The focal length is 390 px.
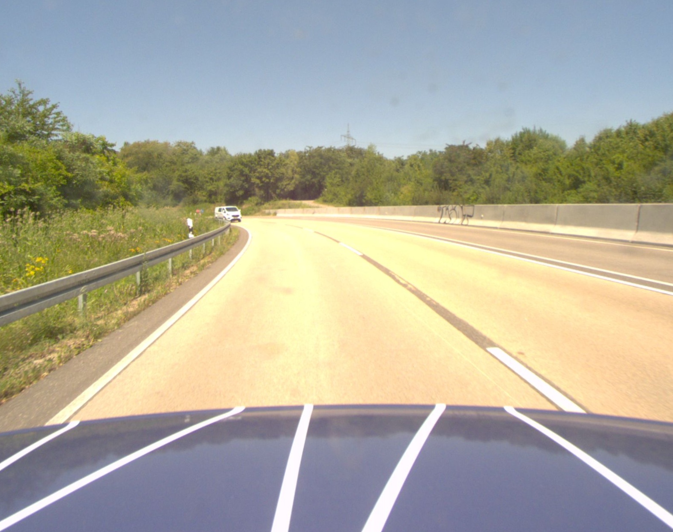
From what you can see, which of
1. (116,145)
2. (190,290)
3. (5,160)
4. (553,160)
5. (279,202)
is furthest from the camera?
(279,202)

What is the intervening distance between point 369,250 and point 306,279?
5.12 m

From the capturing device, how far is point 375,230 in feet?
73.1

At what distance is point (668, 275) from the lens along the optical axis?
26.5ft

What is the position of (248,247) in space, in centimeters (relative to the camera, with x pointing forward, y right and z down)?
(1595, -366, -76)

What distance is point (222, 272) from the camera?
33.5 ft

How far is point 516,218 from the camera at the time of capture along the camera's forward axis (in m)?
18.0

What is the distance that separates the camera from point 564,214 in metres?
15.2

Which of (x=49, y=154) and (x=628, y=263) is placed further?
(x=49, y=154)

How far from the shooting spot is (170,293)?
7.99 m

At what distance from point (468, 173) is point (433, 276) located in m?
42.4

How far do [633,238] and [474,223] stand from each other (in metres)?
9.46

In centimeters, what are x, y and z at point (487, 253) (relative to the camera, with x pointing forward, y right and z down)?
(1196, 443, -42)

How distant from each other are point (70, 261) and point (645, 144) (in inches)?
1997

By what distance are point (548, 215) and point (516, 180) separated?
29592mm

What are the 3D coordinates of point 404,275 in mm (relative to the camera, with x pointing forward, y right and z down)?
(9068, 1499, 167)

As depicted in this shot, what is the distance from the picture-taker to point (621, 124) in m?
45.0

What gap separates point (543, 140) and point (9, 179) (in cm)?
5794

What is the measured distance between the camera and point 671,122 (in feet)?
132

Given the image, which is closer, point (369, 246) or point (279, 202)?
point (369, 246)

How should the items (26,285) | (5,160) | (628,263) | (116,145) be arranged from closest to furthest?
1. (26,285)
2. (628,263)
3. (5,160)
4. (116,145)

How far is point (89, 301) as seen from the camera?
5480 mm

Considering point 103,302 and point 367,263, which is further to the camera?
point 367,263
